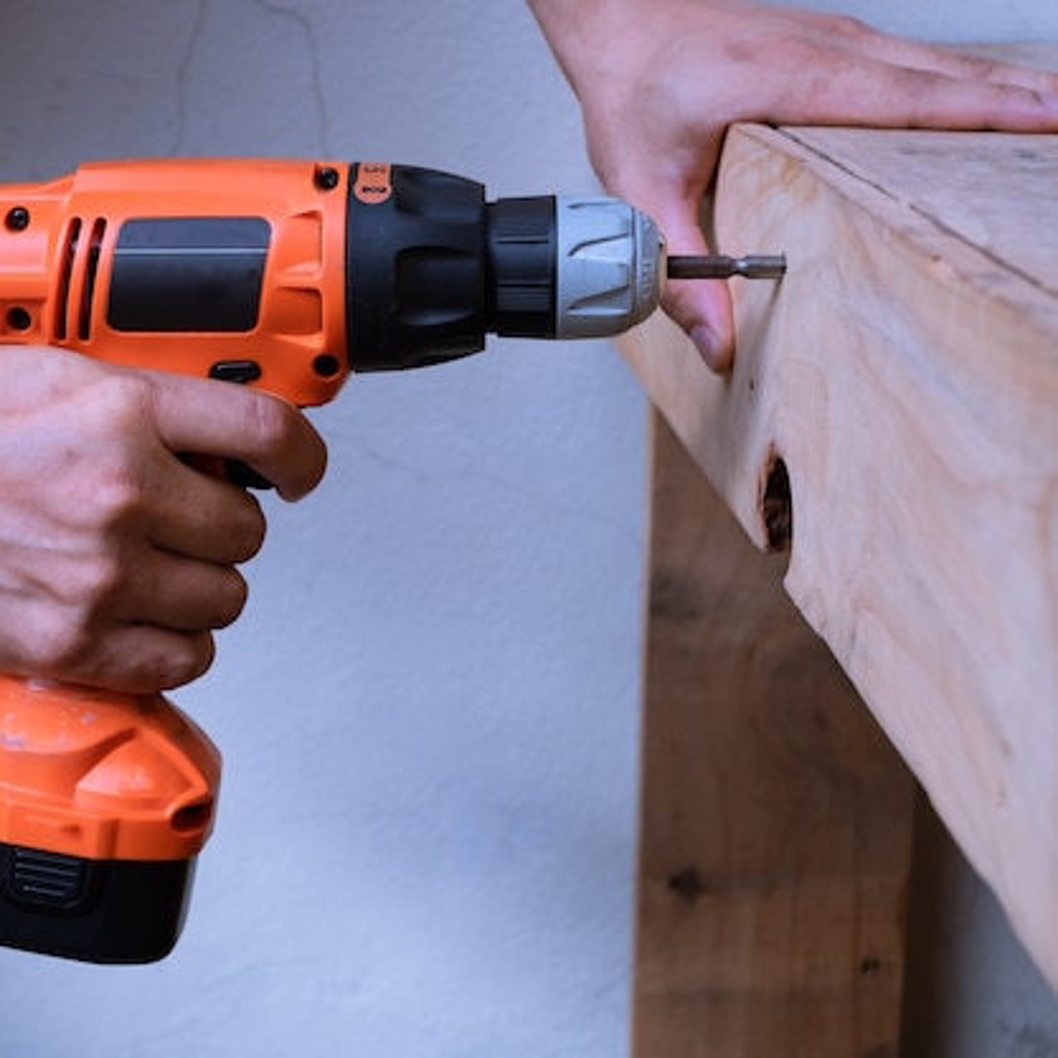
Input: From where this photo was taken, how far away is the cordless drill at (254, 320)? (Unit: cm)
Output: 76.1 cm
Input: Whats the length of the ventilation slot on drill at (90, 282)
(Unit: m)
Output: 0.035 m
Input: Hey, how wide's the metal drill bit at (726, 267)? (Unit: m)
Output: 0.006 m
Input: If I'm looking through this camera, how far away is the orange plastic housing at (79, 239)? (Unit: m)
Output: 0.767 m
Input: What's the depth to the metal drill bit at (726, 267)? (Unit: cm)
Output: 71.4 cm
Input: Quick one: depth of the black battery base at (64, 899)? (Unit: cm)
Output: 80.6 cm
